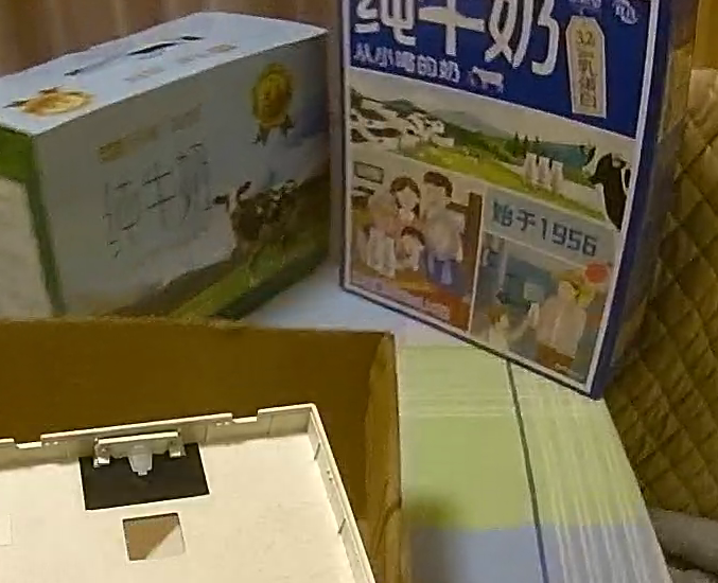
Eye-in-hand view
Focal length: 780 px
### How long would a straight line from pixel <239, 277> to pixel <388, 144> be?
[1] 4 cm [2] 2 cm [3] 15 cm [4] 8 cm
[3]

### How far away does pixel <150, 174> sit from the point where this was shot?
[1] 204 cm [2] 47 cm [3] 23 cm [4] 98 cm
[2]

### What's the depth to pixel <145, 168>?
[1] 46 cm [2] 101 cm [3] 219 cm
[1]

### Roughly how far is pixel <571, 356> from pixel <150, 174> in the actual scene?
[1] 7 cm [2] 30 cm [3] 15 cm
[2]

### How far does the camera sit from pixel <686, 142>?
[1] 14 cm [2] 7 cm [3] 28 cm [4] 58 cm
[4]

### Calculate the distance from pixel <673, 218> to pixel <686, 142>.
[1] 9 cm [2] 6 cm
[2]

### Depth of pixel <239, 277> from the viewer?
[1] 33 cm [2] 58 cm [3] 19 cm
[2]

